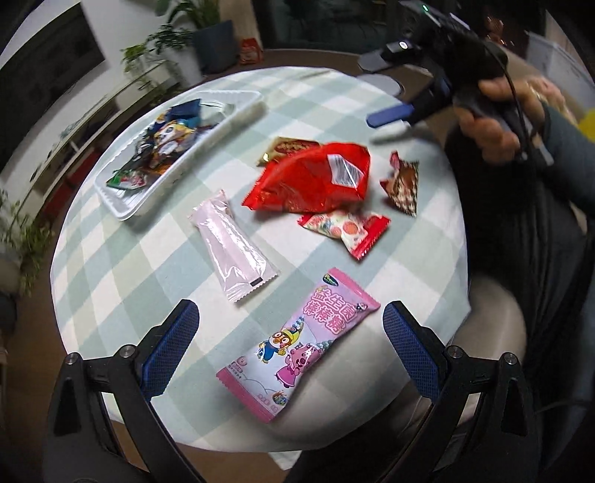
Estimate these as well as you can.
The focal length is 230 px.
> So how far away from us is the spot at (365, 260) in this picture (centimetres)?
20.0
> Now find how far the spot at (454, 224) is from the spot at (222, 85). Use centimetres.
55.6
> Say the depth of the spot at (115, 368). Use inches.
2.0
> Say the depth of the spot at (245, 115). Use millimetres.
310
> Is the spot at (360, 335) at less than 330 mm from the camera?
yes
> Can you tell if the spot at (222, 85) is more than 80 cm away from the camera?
no
